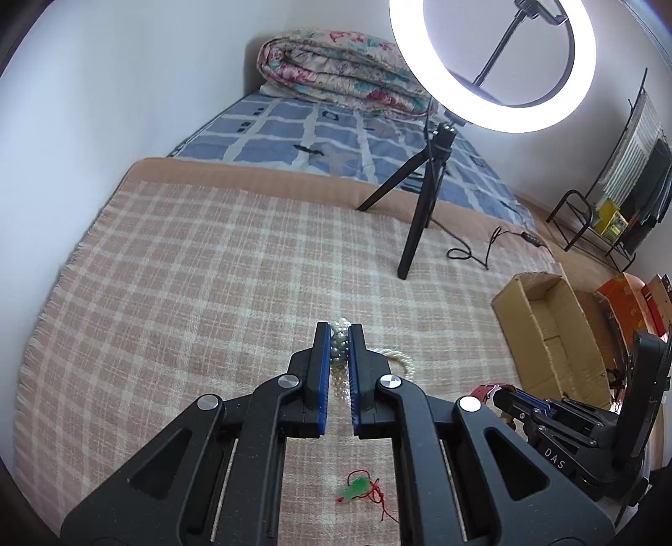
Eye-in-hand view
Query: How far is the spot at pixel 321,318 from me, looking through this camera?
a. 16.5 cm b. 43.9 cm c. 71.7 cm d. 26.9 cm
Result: d
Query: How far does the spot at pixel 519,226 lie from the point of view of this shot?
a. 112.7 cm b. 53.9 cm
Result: b
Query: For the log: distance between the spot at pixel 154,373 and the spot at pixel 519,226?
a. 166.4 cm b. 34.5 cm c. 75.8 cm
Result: c
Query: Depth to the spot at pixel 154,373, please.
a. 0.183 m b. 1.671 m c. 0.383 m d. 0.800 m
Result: a
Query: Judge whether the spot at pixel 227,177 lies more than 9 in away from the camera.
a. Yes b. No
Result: a
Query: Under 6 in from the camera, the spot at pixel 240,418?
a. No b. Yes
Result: b
